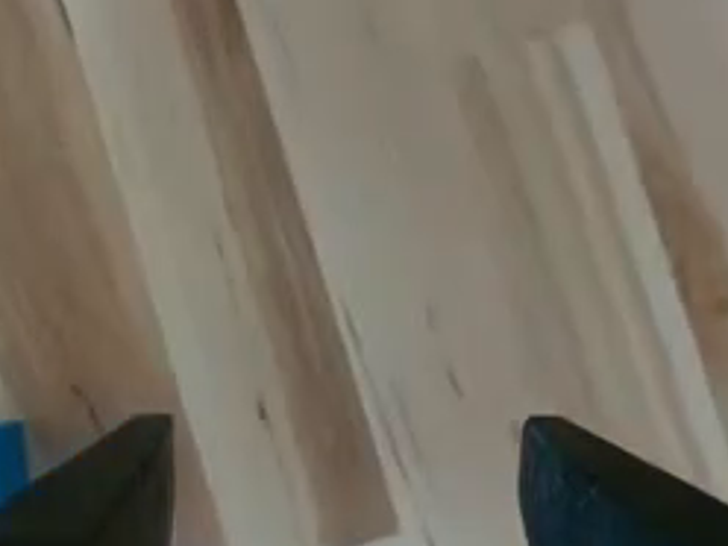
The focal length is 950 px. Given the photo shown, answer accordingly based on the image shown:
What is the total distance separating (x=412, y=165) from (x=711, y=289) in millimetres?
86

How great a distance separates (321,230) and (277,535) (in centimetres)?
8.1

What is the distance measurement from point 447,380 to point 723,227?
8.4 centimetres

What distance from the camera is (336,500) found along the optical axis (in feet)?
0.81

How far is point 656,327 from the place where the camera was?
25.8 centimetres

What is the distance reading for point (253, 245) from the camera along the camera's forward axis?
0.820 ft

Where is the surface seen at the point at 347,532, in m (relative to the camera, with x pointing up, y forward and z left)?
(-0.068, 0.246, 0.005)

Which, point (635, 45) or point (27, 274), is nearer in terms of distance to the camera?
point (27, 274)

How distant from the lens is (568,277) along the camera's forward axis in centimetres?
25.7

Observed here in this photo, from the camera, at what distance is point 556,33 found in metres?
0.26

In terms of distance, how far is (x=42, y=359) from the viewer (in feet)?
0.80

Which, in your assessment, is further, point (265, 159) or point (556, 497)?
point (265, 159)

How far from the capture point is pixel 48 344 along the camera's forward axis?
0.796ft

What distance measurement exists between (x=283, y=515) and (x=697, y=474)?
109 millimetres

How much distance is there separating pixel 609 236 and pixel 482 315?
40 mm

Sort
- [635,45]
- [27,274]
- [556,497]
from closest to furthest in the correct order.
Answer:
[556,497] → [27,274] → [635,45]

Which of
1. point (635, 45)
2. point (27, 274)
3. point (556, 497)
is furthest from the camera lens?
point (635, 45)

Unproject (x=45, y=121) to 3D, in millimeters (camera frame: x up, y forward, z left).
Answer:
(40, 247, 85)

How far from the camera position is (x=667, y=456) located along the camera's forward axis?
0.840ft

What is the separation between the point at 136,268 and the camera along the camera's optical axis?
0.809 ft

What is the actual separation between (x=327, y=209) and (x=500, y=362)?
0.06 meters

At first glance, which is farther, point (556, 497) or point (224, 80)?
point (224, 80)

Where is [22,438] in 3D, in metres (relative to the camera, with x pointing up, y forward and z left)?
(-0.043, 0.236, 0.088)
